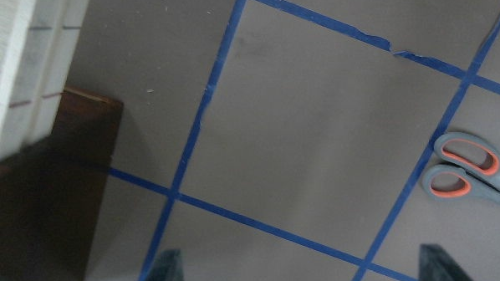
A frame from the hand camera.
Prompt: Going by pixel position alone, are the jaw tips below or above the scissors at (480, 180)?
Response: Below

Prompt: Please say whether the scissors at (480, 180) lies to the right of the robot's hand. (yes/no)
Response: Yes

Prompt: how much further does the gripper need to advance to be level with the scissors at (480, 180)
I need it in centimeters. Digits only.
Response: 25.3

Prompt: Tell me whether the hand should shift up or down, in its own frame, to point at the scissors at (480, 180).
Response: down

